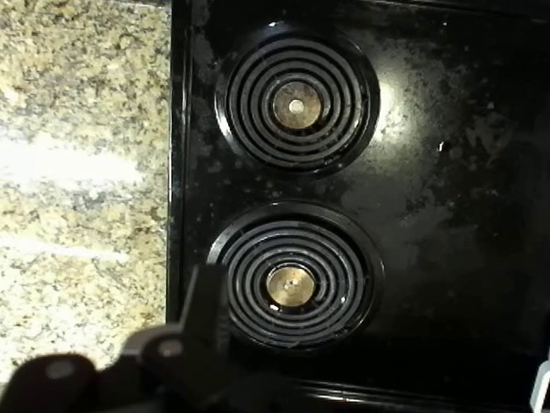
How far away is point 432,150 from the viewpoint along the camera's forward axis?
735 mm

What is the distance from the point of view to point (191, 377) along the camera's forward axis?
0.105 m

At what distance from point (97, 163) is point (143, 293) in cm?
20.0

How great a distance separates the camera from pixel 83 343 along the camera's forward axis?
0.935 metres

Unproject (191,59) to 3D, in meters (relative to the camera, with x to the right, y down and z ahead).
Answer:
(-0.093, -0.164, 0.702)

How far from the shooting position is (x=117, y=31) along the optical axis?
74.6 cm

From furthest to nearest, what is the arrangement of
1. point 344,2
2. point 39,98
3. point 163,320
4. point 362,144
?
point 163,320, point 39,98, point 362,144, point 344,2

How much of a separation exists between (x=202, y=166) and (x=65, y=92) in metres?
0.196

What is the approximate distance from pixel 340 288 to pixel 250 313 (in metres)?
0.126

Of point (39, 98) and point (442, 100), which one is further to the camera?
point (39, 98)

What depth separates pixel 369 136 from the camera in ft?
2.388

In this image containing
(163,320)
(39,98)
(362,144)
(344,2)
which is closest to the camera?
(344,2)

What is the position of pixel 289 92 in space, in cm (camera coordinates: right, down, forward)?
(1.6, -12.9, 70.7)

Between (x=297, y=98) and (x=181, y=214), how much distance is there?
0.211 metres

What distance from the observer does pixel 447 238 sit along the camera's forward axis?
78.0 centimetres

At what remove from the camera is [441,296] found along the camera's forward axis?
81.5cm

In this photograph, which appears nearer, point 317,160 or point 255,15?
point 255,15

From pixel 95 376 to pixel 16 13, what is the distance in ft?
2.428

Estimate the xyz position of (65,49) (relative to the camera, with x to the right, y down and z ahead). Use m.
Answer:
(-0.252, -0.188, 0.758)

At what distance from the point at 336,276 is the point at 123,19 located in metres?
0.409

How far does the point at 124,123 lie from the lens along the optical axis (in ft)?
2.593

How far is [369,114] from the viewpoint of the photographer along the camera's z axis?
714 mm
